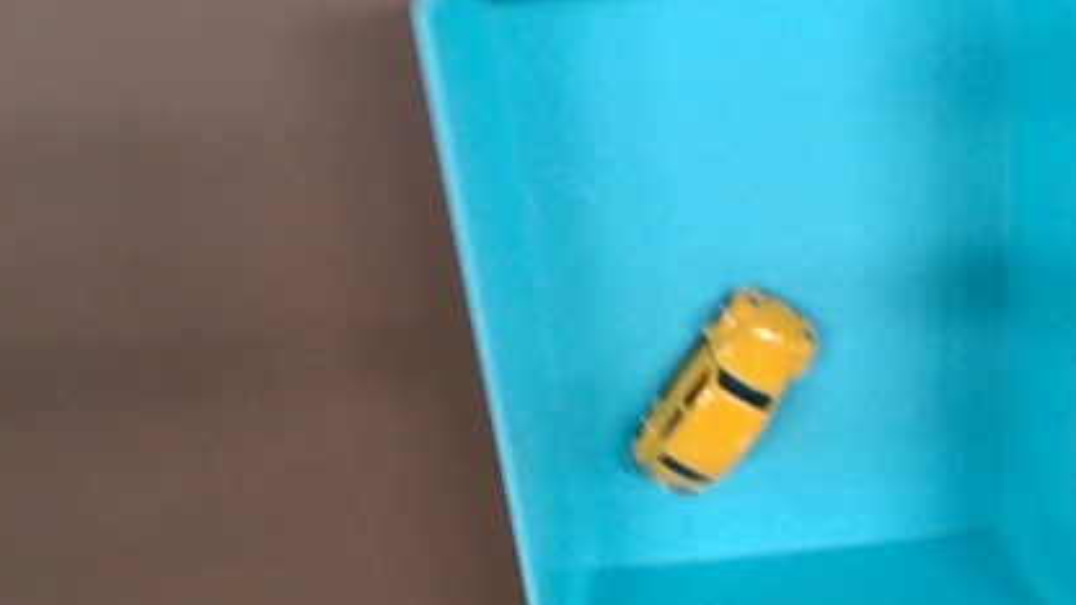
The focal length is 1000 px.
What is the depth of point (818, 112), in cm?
44.7
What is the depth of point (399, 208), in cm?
46.4
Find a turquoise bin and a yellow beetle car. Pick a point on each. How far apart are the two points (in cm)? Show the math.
Turquoise bin: at (867, 117), depth ~ 44.7 cm
Yellow beetle car: at (759, 345), depth ~ 45.8 cm
Difference in the image plane ~ 11.3 cm
Depth difference = 45.8 - 44.7 = 1.1 cm
Distance = sqrt(difference in the image plane**2 + depth difference**2) = sqrt(11.3**2 + 1.1**2) = 11.4 cm
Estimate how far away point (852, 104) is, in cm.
44.5
